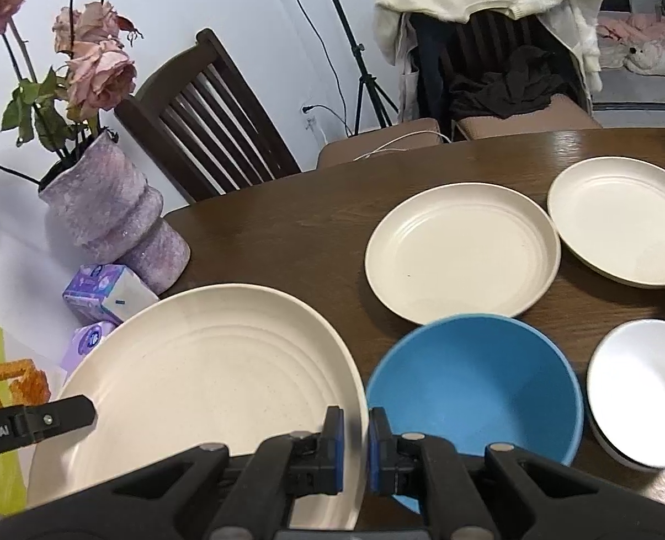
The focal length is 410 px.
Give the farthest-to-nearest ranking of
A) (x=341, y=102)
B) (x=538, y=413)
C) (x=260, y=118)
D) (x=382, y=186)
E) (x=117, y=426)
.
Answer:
(x=341, y=102) > (x=260, y=118) > (x=382, y=186) > (x=538, y=413) > (x=117, y=426)

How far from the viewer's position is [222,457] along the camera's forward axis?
8.5cm

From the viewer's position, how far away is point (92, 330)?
1.600 feet

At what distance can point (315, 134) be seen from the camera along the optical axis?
1600 millimetres

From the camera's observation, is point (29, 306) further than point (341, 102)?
No

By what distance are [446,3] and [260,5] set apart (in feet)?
2.29

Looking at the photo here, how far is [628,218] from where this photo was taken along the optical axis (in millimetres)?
368

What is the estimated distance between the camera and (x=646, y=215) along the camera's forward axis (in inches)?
14.22

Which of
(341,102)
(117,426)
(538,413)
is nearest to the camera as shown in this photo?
(117,426)

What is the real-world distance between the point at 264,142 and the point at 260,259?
64.9 cm

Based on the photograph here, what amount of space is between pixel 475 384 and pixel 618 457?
0.13m

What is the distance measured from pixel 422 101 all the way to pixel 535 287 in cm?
101.4

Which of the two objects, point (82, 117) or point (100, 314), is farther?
point (100, 314)

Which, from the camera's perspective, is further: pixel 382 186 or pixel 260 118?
pixel 260 118

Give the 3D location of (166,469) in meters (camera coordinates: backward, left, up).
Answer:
(-0.075, 0.036, -0.041)

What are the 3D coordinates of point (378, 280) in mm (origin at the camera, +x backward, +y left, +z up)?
(-420, -47, -11)

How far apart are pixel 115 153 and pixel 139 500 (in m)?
0.53

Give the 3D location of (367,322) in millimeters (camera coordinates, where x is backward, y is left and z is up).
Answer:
(-418, -36, -53)

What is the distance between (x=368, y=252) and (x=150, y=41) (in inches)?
29.65

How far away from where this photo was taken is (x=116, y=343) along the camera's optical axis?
20.4 centimetres

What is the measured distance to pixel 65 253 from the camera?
54.9 cm

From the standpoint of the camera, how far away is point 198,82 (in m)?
0.89

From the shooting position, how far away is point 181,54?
82.5 centimetres
